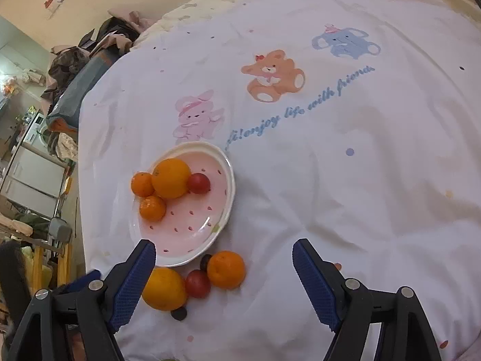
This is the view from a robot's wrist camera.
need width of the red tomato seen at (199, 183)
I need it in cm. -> 3.4 centimetres
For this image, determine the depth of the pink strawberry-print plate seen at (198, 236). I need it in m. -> 0.285 metres
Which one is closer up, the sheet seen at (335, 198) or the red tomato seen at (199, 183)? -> the sheet
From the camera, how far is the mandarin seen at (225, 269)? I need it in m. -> 0.214 metres
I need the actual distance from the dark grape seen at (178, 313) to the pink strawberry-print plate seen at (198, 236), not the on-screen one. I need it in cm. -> 11.3 centimetres
